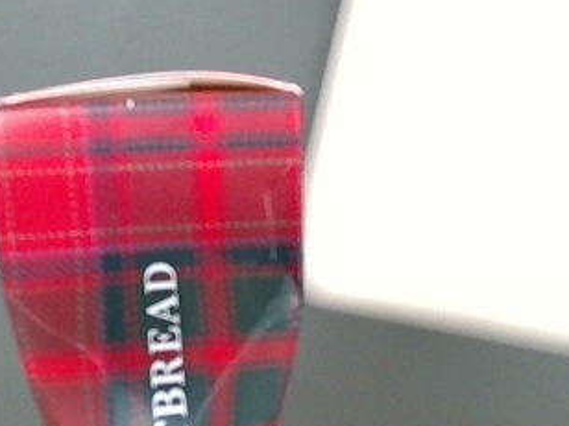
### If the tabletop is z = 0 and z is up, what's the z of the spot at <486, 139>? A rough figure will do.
0 inches.

